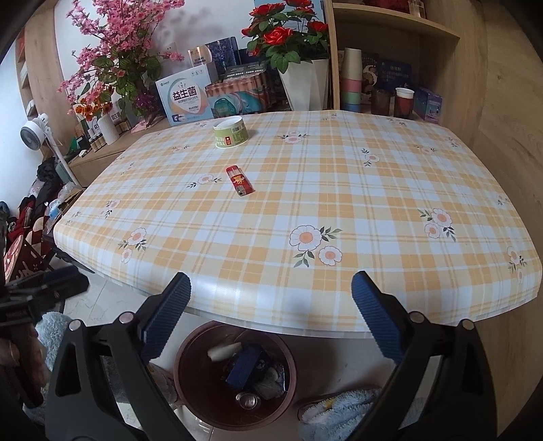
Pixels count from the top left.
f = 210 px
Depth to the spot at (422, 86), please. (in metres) 0.592 m
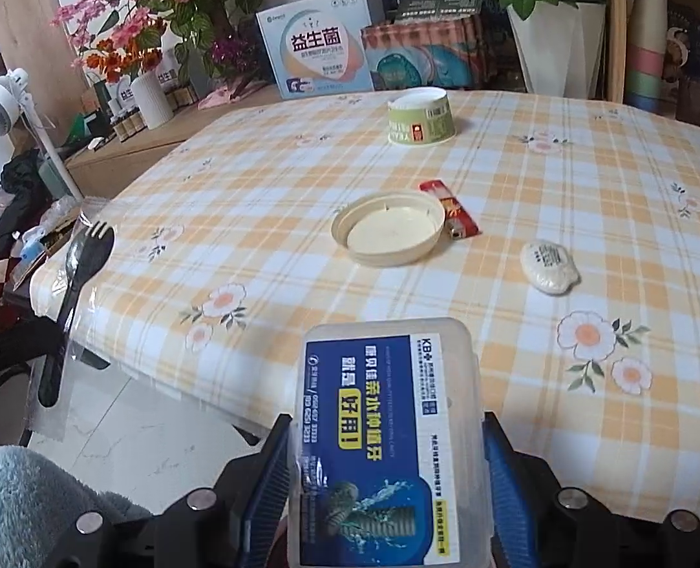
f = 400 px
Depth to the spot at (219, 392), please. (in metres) 0.264 m
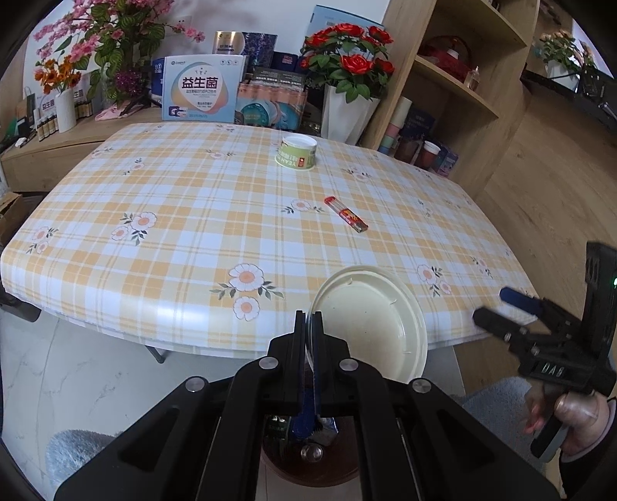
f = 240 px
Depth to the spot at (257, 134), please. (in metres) 0.546 m
